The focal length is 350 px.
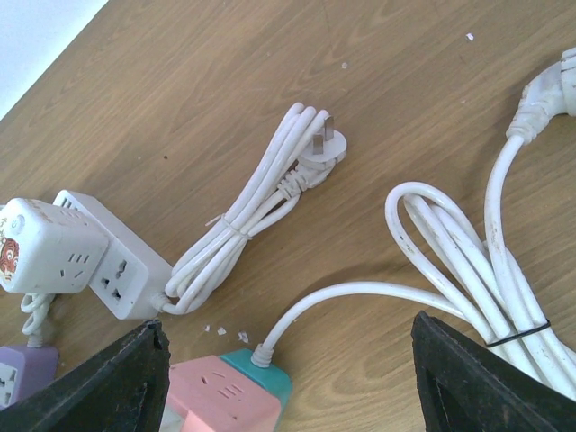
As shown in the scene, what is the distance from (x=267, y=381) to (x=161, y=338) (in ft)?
0.466

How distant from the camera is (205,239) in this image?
247 millimetres

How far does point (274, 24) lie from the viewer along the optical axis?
1.005ft

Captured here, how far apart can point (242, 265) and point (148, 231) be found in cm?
11.0

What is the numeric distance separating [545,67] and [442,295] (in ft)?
0.493

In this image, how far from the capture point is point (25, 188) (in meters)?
0.429

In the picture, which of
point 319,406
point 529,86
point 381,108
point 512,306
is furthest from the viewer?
point 381,108

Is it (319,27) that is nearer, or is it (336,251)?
(336,251)

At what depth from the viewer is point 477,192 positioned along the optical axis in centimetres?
21.0

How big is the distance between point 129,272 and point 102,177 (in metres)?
0.141

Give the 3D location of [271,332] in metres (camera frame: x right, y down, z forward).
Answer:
(-0.012, 0.078, 0.238)

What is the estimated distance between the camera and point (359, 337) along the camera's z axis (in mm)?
223

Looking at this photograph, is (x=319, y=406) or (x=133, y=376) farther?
(x=319, y=406)

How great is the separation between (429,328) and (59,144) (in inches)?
18.39

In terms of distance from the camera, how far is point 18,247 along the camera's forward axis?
0.815 ft

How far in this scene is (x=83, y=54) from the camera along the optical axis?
434mm

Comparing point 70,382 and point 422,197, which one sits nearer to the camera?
point 70,382

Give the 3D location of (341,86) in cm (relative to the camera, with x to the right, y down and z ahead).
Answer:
(3.9, -9.8, 26.5)

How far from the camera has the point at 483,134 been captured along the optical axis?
0.215 m

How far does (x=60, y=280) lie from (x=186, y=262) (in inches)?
4.22

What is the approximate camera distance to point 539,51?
211mm

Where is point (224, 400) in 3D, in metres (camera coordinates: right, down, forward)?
(-0.032, 0.090, 0.173)

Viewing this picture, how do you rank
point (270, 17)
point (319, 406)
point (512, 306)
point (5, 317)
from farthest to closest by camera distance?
point (5, 317) → point (270, 17) → point (319, 406) → point (512, 306)
